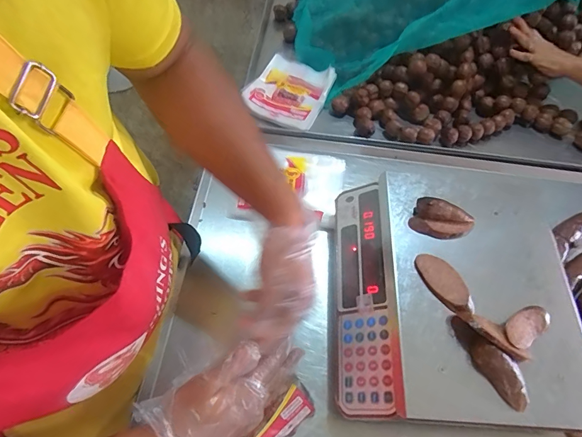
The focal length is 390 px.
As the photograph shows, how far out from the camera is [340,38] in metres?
0.86

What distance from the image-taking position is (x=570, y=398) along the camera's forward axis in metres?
0.47

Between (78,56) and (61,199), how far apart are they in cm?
9.4

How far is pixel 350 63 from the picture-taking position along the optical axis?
2.761ft

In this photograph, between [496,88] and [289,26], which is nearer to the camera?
[496,88]

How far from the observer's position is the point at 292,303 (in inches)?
17.97

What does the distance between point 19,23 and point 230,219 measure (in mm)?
487

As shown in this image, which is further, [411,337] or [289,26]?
[289,26]

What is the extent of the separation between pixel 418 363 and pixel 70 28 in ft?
1.56

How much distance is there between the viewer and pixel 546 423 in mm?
461

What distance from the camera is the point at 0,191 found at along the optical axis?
0.24 meters

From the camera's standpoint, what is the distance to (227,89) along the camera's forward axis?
17.35 inches

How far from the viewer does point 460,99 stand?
2.657ft

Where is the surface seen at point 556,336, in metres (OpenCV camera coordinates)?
(0.355, 0.157, 0.516)

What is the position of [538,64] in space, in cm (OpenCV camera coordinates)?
(51.2, -31.8, 80.0)

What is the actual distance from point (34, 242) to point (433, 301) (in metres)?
0.45

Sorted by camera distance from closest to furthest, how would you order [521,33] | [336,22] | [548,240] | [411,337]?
[411,337]
[548,240]
[521,33]
[336,22]

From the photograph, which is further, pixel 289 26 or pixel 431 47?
pixel 289 26

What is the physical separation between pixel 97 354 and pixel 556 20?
1.10 meters

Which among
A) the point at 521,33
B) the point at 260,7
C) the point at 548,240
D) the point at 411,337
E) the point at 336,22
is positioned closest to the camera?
the point at 411,337

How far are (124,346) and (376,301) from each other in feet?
1.10

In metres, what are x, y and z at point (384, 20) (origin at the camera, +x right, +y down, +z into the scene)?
(0.201, -0.425, 0.830)

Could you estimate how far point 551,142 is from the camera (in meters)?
0.83
